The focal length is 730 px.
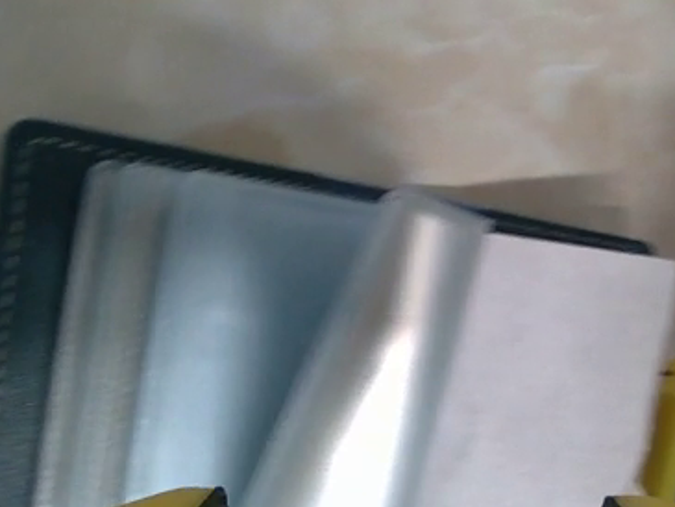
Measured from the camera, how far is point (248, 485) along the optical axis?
0.14 m

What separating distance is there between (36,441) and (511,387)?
0.316 ft

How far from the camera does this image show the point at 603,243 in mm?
198

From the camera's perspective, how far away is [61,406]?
0.13m

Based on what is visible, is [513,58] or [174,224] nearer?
[174,224]

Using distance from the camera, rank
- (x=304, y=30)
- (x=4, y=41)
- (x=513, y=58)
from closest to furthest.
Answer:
(x=4, y=41) → (x=304, y=30) → (x=513, y=58)

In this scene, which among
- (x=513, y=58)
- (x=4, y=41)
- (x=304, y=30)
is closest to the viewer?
(x=4, y=41)

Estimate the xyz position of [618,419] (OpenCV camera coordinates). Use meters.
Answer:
(0.069, 0.040, 0.171)

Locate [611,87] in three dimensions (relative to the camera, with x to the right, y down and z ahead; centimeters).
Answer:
(7.5, -4.5, 19.3)

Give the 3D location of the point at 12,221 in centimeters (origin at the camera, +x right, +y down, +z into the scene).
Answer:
(-5.4, -0.5, 12.6)

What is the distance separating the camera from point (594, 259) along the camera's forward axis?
0.16 metres

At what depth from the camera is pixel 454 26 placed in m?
0.17

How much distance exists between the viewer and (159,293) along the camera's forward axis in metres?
0.13

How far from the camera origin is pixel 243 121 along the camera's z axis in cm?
14.5

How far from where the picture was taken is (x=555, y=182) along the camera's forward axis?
0.19 meters

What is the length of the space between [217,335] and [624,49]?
0.446ft

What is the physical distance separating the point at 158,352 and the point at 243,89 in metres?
0.05

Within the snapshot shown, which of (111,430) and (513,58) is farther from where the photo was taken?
(513,58)

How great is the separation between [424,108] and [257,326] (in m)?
0.06

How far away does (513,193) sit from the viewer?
18.1 centimetres

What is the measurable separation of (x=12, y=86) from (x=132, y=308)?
4.2 centimetres

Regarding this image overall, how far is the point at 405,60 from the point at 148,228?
0.07m

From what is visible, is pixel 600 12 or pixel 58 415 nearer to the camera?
pixel 58 415
